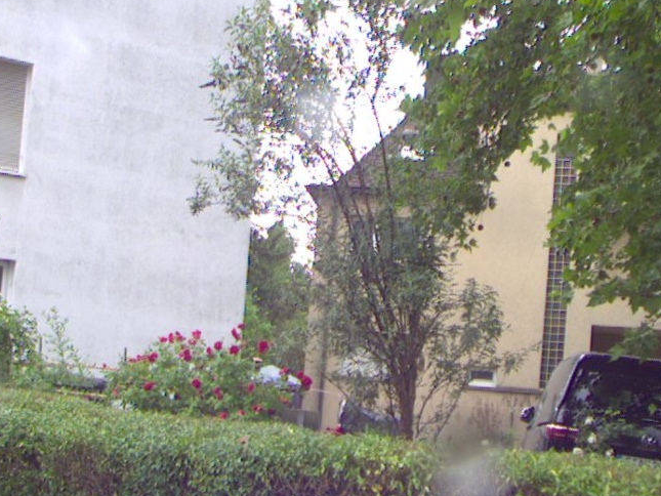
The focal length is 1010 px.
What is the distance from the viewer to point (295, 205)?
23.8 ft

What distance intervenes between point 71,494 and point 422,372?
292 cm

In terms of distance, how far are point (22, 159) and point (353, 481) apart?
1117 cm

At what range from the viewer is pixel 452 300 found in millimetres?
6907

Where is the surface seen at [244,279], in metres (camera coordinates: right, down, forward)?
(-1.32, 0.48, 15.57)

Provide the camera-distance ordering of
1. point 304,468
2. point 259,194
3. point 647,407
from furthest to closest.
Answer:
point 647,407 > point 259,194 > point 304,468

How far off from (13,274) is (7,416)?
8.78 meters

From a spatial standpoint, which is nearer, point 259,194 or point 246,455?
point 246,455

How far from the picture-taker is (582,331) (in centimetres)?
2639

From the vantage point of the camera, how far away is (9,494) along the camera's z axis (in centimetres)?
574

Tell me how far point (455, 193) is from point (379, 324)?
5.94 feet

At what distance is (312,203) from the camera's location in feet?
22.9

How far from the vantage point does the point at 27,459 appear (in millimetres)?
5709

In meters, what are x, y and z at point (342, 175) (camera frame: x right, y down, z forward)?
(0.08, -0.47, 7.27)

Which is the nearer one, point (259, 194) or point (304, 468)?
point (304, 468)

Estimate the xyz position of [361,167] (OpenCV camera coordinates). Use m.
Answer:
(0.20, -0.51, 7.05)

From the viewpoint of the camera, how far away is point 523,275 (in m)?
26.8

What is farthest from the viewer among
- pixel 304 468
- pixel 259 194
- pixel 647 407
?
pixel 647 407

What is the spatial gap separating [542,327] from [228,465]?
2255 centimetres

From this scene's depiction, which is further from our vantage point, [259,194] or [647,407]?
[647,407]

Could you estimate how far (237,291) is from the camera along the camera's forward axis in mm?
15498

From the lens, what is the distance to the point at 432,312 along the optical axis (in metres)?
6.95

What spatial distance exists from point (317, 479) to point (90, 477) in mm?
1484
